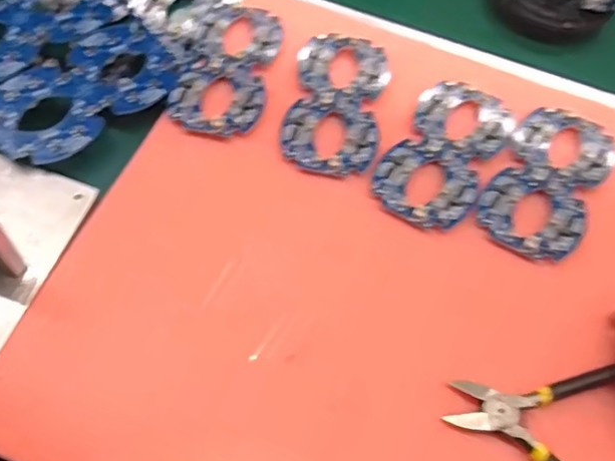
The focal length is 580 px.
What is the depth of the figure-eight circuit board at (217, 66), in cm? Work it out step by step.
Edge pixels: (211, 0), (211, 136)
Actual size ~ 10.3 cm
Apparent size = 136 - 0 = 136 px
Distance from the camera = focal length * actual size / apparent size = 580 * 10.3 / 136 = 43.9 cm
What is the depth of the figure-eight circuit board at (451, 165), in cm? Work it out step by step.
Edge pixels: (476, 89), (406, 222)
Actual size ~ 10.3 cm
Apparent size = sqrt((476 - 406)**2 + (222 - 89)**2) = 150 px
Distance from the camera = focal length * actual size / apparent size = 580 * 10.3 / 150 = 39.8 cm
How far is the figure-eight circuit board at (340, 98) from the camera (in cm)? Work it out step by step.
Edge pixels: (350, 37), (322, 175)
Actual size ~ 10.0 cm
Apparent size = sqrt((350 - 322)**2 + (175 - 37)**2) = 141 px
Distance from the camera = focal length * actual size / apparent size = 580 * 10.0 / 141 = 41.1 cm
